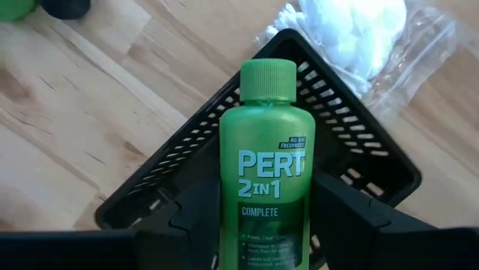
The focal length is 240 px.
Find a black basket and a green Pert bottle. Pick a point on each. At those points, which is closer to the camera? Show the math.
Black basket: pixel (360, 156), depth ≈ 16.8 cm
Green Pert bottle: pixel (266, 127), depth ≈ 8.2 cm
Compare the depths: 8.2 < 16.8
Closer: green Pert bottle
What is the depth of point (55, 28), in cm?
18.0
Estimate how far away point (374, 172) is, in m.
0.153
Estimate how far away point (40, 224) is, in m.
0.197
